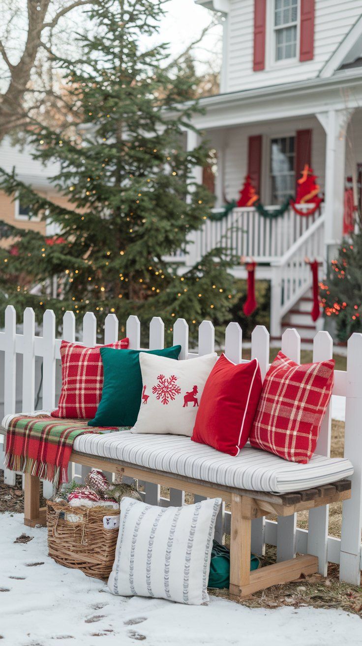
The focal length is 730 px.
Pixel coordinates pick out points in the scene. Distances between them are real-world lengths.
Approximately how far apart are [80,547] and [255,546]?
3.00ft

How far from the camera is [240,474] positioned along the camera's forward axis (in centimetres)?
313

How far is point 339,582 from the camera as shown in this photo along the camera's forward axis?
11.3 ft

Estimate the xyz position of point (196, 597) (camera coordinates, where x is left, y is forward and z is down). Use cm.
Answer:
(-6, 311, 117)

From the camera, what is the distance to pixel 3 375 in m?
5.88

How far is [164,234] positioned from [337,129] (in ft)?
19.2

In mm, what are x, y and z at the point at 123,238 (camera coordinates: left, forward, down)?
(633, 7992, -923)

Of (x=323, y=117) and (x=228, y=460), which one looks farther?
(x=323, y=117)

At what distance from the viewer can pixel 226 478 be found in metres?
3.18

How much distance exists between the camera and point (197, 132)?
8.40 m

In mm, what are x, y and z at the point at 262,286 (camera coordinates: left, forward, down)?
(-1476, 13242, -665)

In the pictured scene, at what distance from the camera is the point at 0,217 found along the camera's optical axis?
23.5 metres

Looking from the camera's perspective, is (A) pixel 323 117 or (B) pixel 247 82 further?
(B) pixel 247 82

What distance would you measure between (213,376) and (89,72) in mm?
5203

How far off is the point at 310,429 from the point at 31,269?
16.3 ft

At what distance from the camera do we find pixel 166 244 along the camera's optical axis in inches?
304

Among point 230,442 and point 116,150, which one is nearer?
point 230,442

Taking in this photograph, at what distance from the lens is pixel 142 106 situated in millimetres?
7539

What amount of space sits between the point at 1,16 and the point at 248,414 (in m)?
12.0

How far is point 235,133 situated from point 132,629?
1400 centimetres

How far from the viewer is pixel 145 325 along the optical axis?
7.67m

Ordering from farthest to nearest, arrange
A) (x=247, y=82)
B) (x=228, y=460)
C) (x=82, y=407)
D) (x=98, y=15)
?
(x=247, y=82) → (x=98, y=15) → (x=82, y=407) → (x=228, y=460)

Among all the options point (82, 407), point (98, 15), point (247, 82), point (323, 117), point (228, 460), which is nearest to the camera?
point (228, 460)
